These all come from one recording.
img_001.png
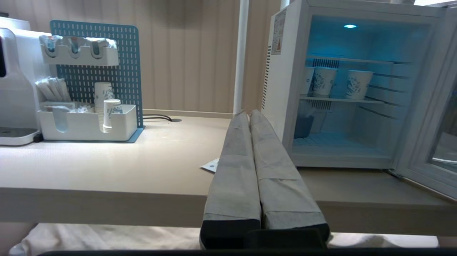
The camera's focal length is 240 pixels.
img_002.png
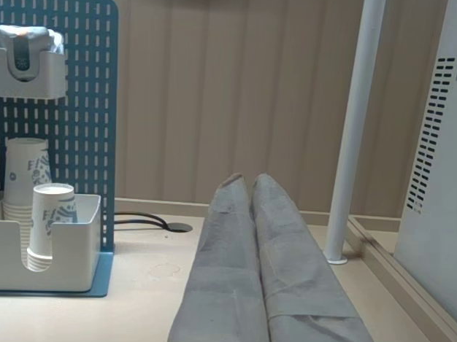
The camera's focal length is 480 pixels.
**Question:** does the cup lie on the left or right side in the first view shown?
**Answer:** Right

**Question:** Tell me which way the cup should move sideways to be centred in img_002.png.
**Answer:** Right

